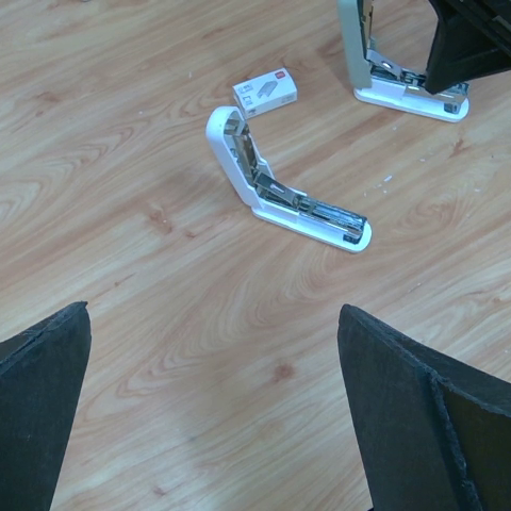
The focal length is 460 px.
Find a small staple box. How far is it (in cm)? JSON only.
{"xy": [263, 93], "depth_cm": 43.2}
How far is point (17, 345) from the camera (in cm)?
10.3
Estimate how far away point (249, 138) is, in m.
0.336
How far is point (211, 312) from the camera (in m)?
0.387
